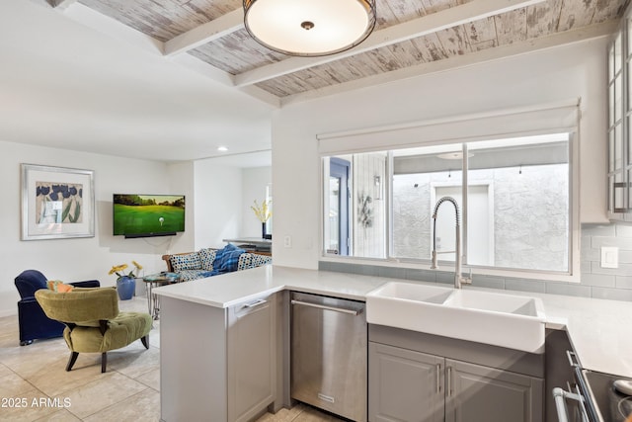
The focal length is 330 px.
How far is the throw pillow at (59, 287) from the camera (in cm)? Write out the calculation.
Edge pixels: (47, 287), (74, 287)
Physical span ≈ 22.9 cm
Span in pixels = 74 - 47 = 27 px
Distance from the camera = focal length · physical span / span in pixels = 330 · 22.9 / 27 = 279.9 cm
